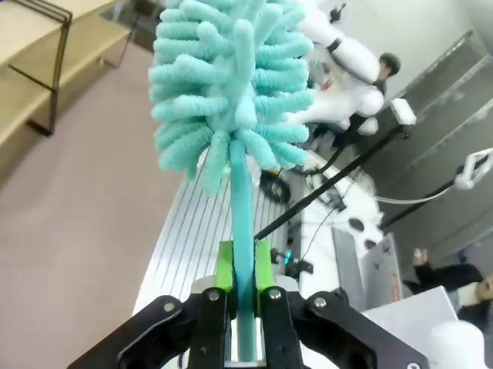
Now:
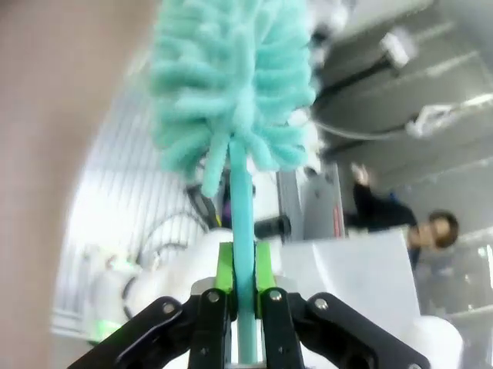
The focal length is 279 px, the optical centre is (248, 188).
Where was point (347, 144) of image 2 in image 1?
[404, 211]
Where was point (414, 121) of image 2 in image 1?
[461, 174]
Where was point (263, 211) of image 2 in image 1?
[322, 288]
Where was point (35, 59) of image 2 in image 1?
[102, 163]
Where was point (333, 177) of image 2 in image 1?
[389, 245]
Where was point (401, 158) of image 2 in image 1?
[467, 214]
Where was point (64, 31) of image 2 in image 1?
[125, 138]
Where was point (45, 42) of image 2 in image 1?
[109, 149]
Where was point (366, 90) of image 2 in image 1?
[422, 152]
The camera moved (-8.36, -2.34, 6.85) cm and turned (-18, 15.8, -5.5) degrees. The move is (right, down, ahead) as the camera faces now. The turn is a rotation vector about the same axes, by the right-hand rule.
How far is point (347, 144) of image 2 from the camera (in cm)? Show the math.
Same point in image 1: (404, 211)
Lens distortion: too large to triangulate
Estimated depth ≈ 142.3 cm
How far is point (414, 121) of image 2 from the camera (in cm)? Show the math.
Same point in image 1: (461, 174)
Lens distortion: too large to triangulate
Estimated depth ≈ 113.8 cm
